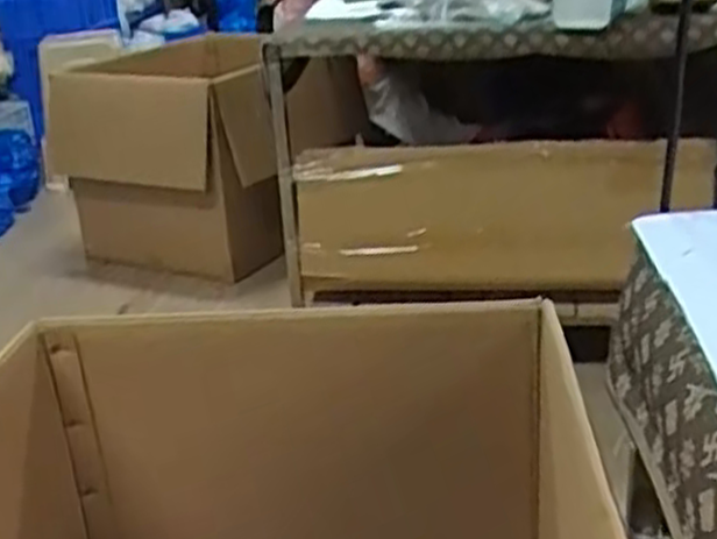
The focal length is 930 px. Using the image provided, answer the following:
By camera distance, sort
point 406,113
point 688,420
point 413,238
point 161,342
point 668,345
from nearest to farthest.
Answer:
point 688,420, point 668,345, point 161,342, point 413,238, point 406,113

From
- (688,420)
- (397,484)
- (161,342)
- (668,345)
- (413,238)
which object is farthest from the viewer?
(413,238)

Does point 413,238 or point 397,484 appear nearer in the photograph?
point 397,484

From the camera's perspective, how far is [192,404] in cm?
115.8

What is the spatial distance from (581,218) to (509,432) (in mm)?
786

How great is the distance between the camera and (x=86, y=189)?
258.3cm

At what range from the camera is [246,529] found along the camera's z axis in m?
1.252

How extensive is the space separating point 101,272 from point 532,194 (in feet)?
4.547

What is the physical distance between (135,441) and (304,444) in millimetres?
214

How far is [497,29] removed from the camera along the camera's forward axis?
65.73 inches

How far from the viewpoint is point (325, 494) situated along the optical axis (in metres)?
1.228

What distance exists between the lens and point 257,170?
2294 millimetres

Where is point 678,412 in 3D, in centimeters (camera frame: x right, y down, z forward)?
(19.2, 8.6, 56.0)

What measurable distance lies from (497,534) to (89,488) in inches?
20.57

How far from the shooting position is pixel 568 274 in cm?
187.8

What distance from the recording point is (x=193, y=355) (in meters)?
1.106

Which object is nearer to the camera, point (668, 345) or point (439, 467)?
point (668, 345)

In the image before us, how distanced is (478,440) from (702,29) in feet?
2.988

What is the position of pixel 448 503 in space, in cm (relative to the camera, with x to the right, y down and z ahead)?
(11.6, 30.2, 119.3)

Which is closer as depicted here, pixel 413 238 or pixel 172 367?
pixel 172 367

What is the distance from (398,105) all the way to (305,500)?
71.67 inches

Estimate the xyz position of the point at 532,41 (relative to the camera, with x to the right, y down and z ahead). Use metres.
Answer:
(0.309, -0.405, 1.666)

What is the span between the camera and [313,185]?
1855 mm
